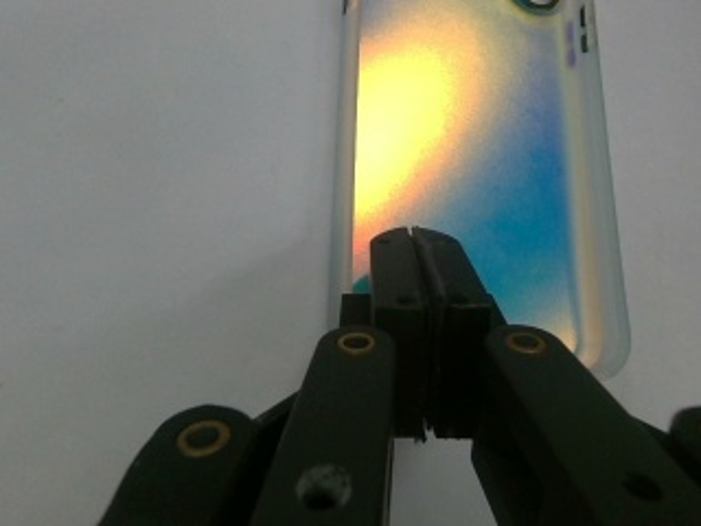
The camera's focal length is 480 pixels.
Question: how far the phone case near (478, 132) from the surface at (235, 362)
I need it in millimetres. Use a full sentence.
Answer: Going straight from the phone case near (478, 132) to the surface at (235, 362) covers 89 millimetres.

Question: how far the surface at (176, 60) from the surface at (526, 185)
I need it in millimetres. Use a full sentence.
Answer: Going straight from the surface at (176, 60) to the surface at (526, 185) covers 98 millimetres.

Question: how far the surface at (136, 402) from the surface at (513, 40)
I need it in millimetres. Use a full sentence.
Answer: Going straight from the surface at (136, 402) to the surface at (513, 40) covers 143 millimetres.

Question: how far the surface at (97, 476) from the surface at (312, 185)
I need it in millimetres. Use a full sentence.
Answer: Going straight from the surface at (97, 476) to the surface at (312, 185) covers 77 millimetres.

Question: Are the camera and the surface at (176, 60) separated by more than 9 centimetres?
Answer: yep

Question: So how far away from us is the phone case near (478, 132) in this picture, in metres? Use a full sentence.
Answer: In camera coordinates, the phone case near (478, 132) has a depth of 0.133 metres.

